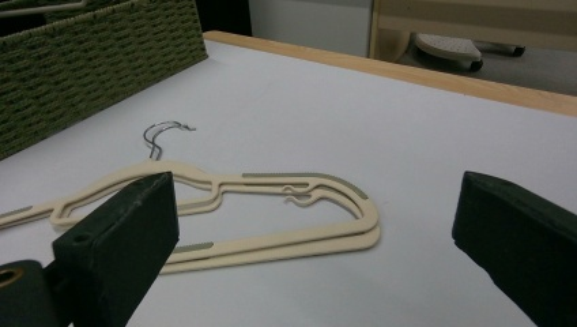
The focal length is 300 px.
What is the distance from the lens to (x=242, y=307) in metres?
0.199

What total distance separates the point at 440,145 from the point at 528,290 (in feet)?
0.855

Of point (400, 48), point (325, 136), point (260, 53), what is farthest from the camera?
point (400, 48)

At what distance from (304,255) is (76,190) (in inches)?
9.78

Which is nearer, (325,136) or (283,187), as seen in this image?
(283,187)

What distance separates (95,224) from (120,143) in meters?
0.339

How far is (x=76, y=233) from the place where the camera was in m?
0.061

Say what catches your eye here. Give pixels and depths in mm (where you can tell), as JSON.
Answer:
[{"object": "basket wall", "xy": [87, 70], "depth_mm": 393}, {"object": "hanger", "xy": [272, 236]}]

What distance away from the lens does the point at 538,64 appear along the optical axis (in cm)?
159.4

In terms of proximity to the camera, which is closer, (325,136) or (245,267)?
(245,267)

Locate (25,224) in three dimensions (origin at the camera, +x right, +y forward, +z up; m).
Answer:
(-0.244, 0.273, -0.056)

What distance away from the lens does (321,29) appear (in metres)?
1.508

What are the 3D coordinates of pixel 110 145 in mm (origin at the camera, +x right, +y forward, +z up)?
(-216, 359, 23)

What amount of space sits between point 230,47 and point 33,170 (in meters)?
0.381

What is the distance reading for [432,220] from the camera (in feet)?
0.779

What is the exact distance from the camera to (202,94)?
43.7 cm

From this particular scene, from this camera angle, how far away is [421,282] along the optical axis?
201mm

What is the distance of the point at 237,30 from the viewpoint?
1.488 metres
